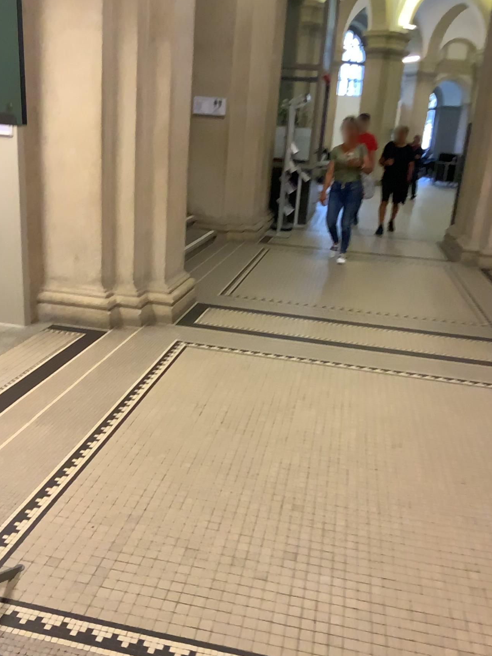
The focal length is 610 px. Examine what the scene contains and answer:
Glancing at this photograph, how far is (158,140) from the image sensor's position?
14.6 feet

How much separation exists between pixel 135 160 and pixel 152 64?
0.66 meters

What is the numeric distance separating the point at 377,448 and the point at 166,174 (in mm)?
2607

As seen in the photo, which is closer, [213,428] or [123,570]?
[123,570]

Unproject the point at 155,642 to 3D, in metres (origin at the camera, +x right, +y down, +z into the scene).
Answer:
(-0.27, 0.92, 1.80)

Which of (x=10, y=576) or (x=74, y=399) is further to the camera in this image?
(x=74, y=399)

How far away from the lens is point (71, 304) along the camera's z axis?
14.7ft

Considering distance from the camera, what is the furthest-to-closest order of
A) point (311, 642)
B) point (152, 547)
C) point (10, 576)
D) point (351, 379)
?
point (351, 379)
point (152, 547)
point (10, 576)
point (311, 642)

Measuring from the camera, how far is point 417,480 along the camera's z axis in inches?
109

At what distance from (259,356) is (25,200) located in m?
1.94

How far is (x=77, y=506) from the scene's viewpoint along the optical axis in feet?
7.79

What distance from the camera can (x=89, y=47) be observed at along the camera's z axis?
404 centimetres

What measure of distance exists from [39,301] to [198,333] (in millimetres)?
1188

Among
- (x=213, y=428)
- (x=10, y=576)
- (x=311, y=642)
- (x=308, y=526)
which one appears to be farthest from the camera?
(x=213, y=428)

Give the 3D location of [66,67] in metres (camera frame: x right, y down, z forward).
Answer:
(-1.19, -1.72, 4.03)

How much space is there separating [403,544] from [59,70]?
354 centimetres

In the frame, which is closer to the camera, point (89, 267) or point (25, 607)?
point (25, 607)

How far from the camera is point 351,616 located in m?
1.96

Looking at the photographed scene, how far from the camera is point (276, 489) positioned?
2631mm

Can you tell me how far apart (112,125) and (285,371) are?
6.79 feet

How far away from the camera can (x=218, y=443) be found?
298 centimetres

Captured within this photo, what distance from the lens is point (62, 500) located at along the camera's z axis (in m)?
2.39

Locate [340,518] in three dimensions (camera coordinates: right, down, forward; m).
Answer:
(0.38, 0.76, 2.46)
